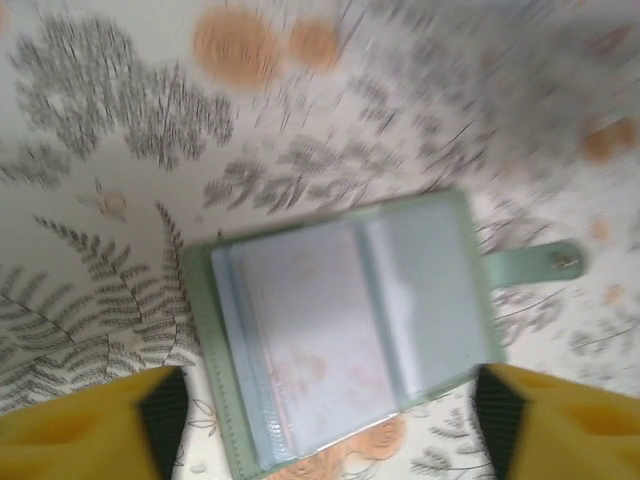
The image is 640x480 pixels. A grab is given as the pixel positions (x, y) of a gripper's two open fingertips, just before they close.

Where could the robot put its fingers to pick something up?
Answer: [[519, 214], [542, 312]]

